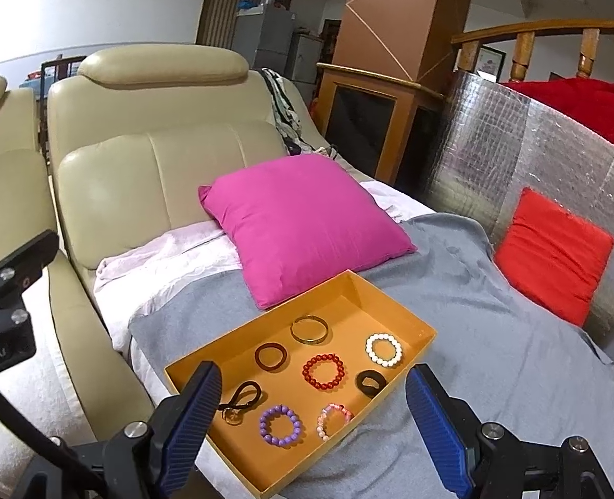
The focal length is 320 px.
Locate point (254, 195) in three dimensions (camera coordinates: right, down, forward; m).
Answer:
(-0.107, -0.113, 0.652)

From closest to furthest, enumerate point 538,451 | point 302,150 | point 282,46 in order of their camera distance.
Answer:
point 538,451, point 302,150, point 282,46

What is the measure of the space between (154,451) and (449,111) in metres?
1.323

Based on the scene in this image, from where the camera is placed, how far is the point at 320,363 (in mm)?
461

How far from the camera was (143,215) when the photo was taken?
0.651 meters

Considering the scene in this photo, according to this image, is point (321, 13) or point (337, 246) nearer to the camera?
point (337, 246)

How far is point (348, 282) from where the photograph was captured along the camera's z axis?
23.00 inches

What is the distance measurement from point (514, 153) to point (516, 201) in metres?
0.185

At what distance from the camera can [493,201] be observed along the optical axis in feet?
3.568

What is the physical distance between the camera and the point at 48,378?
32.9cm

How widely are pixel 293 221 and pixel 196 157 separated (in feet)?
1.101

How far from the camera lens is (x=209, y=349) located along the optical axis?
1.311 feet

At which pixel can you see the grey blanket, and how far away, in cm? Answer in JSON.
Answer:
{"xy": [488, 362], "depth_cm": 51.4}

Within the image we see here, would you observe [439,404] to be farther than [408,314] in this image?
No

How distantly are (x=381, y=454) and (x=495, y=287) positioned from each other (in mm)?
597

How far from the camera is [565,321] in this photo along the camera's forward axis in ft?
2.332

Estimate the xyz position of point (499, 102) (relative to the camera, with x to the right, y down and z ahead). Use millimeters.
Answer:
(698, -561, 936)

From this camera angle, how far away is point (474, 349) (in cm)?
54.3
